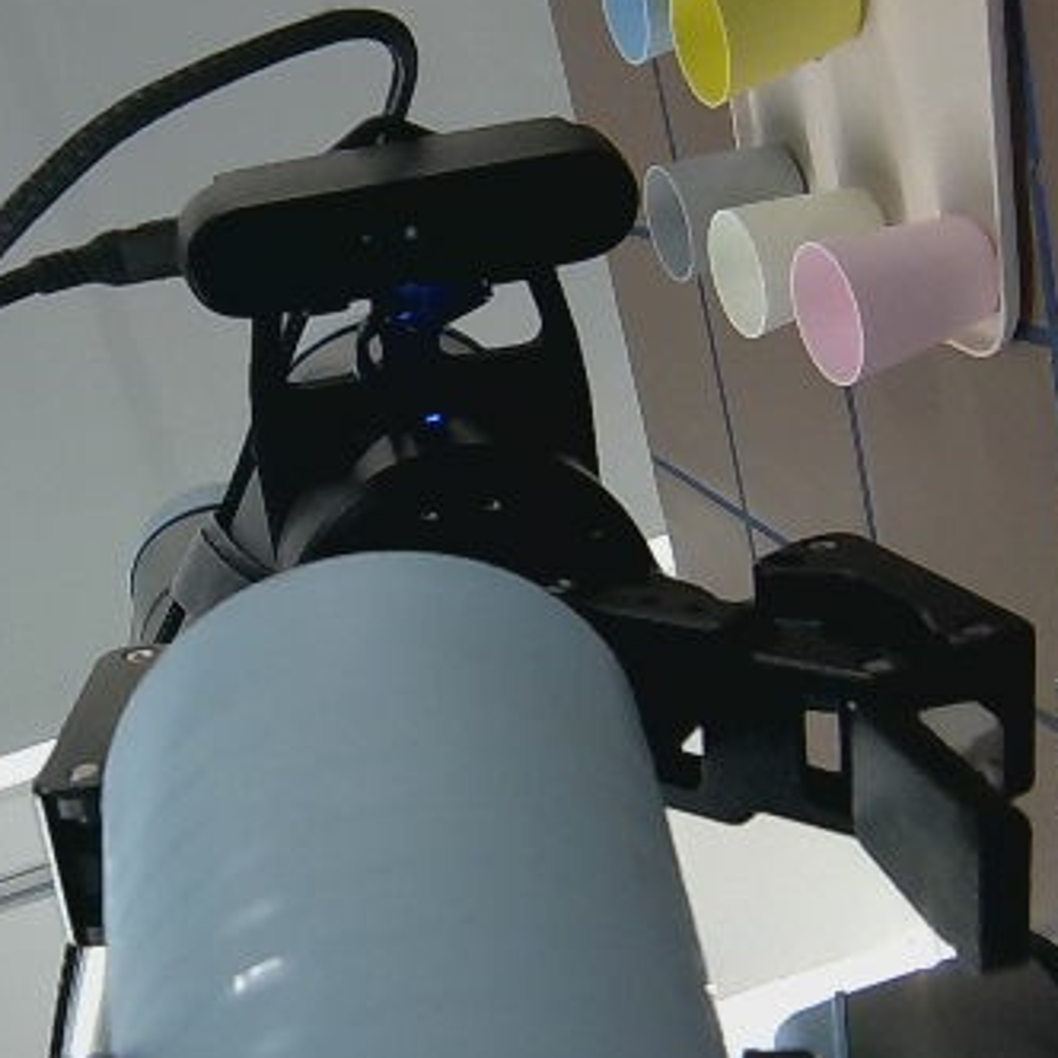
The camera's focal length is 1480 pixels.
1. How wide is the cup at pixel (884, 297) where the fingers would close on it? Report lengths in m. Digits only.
0.065
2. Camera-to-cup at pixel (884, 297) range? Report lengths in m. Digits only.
0.737
